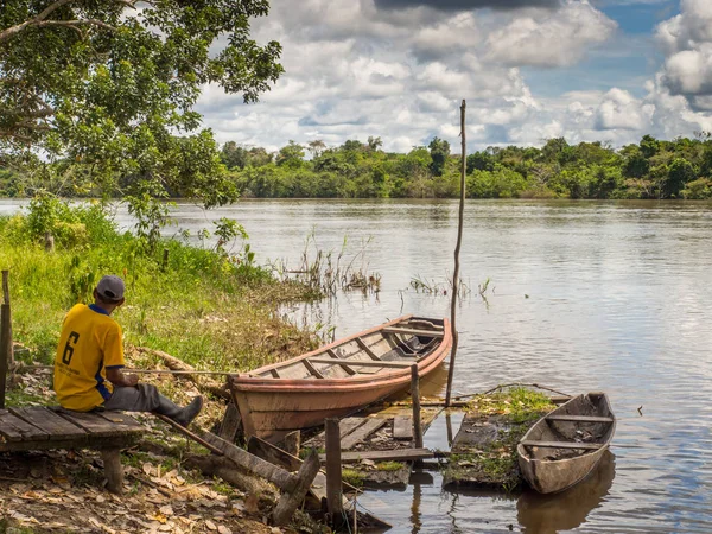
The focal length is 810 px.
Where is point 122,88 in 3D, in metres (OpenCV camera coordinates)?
(-3.44, -2.63, 11.99)

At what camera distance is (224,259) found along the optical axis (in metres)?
18.1

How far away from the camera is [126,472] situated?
6562mm

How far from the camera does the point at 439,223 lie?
181ft

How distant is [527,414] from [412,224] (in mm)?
43353

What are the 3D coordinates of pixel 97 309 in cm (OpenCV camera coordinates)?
(-195, 32, 613)

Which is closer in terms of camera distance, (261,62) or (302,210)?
(261,62)

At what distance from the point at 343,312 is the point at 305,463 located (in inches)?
549

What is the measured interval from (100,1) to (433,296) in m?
12.6

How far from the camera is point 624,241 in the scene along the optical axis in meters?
40.1

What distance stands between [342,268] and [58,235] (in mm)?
11212

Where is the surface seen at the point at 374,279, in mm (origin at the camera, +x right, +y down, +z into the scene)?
(543, 368, 24031)

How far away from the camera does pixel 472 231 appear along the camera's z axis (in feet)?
155

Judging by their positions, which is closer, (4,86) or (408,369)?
(408,369)

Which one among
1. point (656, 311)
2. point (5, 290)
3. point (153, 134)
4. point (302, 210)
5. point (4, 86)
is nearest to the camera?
point (5, 290)

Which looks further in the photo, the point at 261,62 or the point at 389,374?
the point at 261,62

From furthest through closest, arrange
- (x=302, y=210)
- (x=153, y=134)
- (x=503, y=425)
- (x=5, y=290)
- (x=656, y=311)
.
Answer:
1. (x=302, y=210)
2. (x=656, y=311)
3. (x=153, y=134)
4. (x=503, y=425)
5. (x=5, y=290)

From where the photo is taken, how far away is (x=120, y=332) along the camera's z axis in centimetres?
619

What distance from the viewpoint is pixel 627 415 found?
1184 centimetres

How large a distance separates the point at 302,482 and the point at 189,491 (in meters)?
1.01

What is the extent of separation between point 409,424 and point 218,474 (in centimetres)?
361

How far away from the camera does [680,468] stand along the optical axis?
962cm

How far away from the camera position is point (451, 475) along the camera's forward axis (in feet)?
28.3
